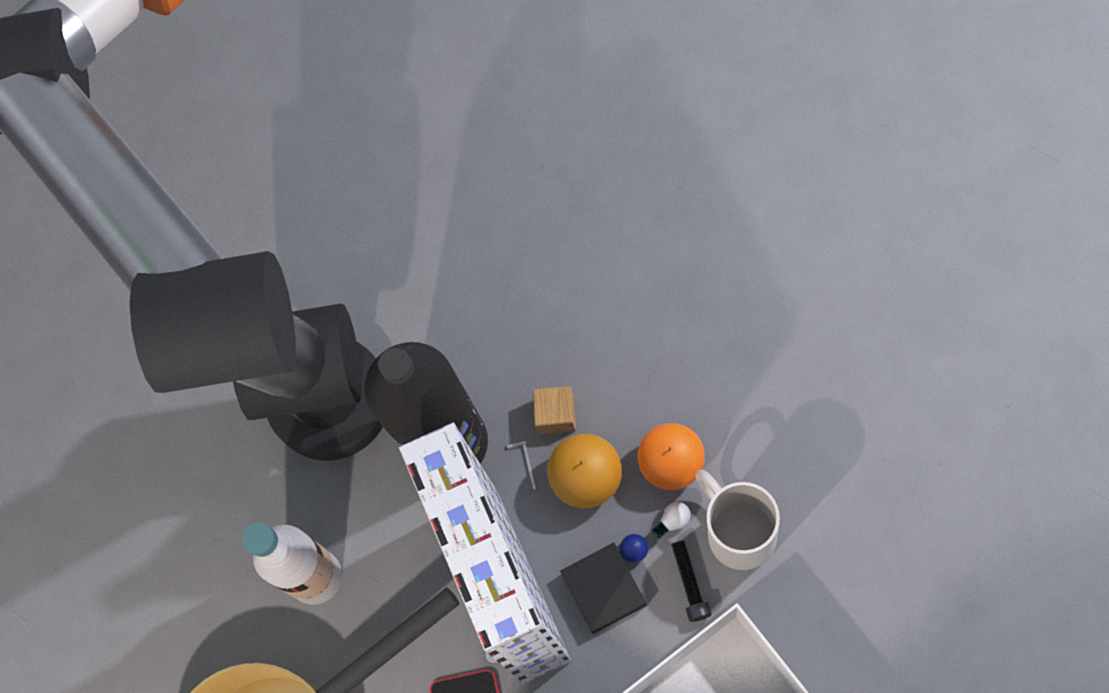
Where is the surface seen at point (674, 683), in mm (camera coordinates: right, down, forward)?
(123, 345, 1784)

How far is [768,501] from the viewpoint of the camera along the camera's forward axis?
1748 mm

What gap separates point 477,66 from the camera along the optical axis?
2006mm

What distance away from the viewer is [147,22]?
206.5cm

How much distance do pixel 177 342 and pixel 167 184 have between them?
64.2 cm

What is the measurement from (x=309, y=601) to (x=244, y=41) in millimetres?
673

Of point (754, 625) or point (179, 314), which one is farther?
point (754, 625)

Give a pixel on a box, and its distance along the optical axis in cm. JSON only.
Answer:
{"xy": [484, 555], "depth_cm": 154.1}

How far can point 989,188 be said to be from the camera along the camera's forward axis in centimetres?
190.4

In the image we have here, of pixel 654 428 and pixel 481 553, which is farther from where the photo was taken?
pixel 654 428

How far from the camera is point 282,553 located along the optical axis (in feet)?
5.49

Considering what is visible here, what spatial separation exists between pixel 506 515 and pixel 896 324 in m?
0.47

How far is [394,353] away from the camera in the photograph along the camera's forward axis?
1.59 metres

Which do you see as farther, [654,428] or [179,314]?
[654,428]

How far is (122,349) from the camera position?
1950 mm

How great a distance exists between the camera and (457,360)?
190.8 cm

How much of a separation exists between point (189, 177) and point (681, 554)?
0.72m

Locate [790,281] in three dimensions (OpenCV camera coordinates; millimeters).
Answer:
(257, -70, 1896)
